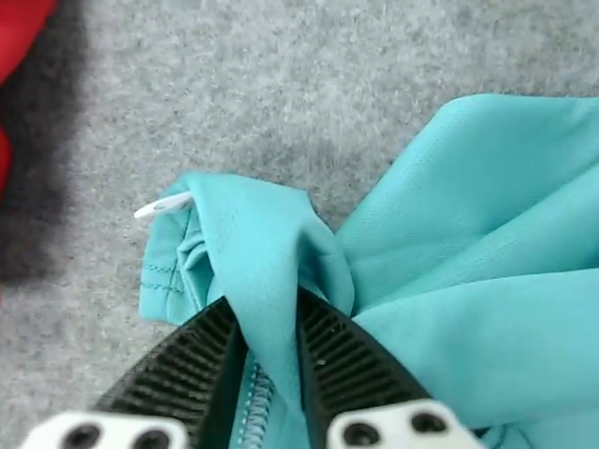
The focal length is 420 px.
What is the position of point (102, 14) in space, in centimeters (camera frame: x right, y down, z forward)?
(-6.4, -7.1, 14.6)

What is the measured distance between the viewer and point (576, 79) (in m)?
0.143

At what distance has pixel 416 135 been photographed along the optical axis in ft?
0.450

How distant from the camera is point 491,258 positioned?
13.1 centimetres

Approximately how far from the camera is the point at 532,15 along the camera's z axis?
142 mm

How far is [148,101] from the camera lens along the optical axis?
0.147 meters

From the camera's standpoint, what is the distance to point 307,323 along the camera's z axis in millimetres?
110

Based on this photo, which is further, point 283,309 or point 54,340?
point 54,340

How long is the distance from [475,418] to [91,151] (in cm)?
15.0

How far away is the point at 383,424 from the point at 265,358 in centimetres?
4.8

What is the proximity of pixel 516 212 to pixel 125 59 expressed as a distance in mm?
139

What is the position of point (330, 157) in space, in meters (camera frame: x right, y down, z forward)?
(0.014, -0.022, 0.146)

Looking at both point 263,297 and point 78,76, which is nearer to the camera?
point 263,297

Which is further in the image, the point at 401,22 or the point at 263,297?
the point at 401,22

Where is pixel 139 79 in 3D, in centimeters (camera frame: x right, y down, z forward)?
(-5.1, -4.9, 14.7)

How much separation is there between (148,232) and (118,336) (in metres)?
0.039

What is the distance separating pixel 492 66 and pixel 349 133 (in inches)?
2.06

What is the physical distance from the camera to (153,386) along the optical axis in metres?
0.087

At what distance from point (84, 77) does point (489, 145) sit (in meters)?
0.136

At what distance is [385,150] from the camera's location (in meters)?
0.146

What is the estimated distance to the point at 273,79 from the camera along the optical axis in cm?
14.5
